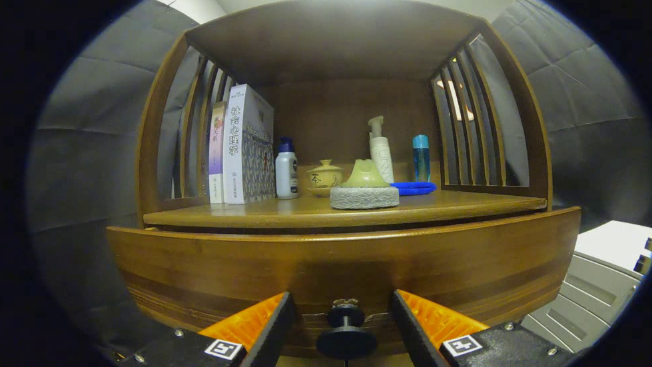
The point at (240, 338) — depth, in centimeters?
Roughly 7.5 centimeters from the viewpoint.
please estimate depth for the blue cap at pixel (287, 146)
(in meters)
Roughly 0.490 meters.
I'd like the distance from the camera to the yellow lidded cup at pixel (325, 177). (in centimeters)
48.0 centimeters from the camera.
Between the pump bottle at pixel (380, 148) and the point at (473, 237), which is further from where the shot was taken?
That's the pump bottle at pixel (380, 148).
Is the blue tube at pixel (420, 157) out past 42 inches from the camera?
No
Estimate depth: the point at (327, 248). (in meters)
That's 0.137 meters.
